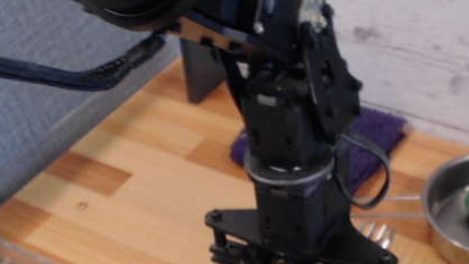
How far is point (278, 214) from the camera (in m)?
0.32
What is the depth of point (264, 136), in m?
0.29
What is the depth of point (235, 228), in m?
0.34
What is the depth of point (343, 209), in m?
0.34
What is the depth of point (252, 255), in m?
0.35
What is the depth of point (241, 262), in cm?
34.4
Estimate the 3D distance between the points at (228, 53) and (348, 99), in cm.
5.4
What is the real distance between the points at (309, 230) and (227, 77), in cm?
7.7
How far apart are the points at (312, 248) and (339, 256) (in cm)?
1.3
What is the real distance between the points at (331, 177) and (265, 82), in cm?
5.5
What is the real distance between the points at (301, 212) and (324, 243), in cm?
2.8
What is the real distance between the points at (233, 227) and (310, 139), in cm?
7.6
